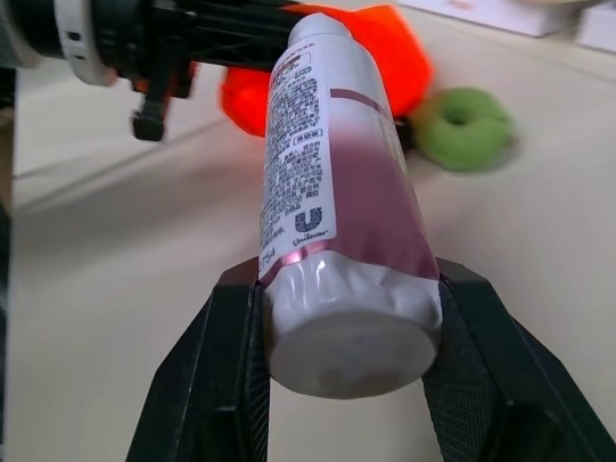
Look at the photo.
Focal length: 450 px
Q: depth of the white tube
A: 0.078 m
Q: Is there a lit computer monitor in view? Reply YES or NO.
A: NO
